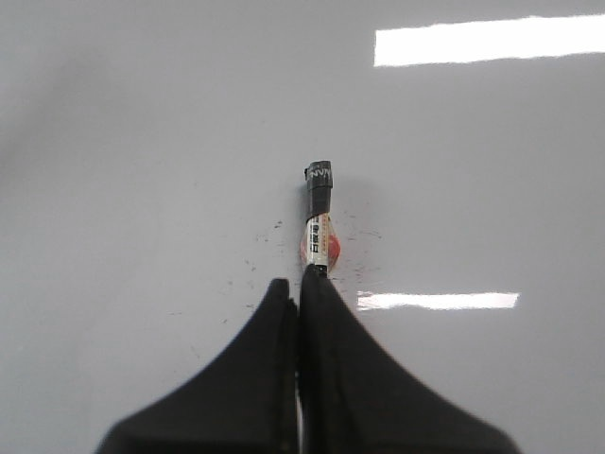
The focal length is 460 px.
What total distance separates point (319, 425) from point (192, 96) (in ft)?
1.196

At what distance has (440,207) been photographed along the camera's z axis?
36.4cm

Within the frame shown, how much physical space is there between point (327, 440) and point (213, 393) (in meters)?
0.018

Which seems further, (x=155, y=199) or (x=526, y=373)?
(x=155, y=199)

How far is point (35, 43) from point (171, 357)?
0.306m

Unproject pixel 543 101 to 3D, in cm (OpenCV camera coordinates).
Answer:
(19.5, -8.5, 38.0)

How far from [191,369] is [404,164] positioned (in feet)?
0.745

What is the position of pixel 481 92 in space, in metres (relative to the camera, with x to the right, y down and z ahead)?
(0.147, -0.094, 0.386)

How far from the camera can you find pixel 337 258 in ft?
1.174

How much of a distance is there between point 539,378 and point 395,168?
0.183 meters

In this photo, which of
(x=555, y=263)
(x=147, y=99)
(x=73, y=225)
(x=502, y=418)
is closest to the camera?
(x=502, y=418)

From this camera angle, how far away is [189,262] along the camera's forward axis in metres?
0.365

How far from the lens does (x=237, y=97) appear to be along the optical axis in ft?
1.306

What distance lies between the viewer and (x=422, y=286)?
1.147 feet

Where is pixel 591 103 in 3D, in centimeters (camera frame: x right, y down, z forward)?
(23.2, -8.2, 37.7)

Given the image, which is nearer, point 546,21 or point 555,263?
point 555,263

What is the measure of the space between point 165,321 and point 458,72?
0.310 metres

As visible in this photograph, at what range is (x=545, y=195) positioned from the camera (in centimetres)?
36.1

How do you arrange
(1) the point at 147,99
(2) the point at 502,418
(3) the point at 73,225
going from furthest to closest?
(1) the point at 147,99
(3) the point at 73,225
(2) the point at 502,418

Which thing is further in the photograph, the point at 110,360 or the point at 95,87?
the point at 95,87

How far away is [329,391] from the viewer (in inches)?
2.86

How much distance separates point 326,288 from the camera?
0.114m

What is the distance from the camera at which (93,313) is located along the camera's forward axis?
0.359 m
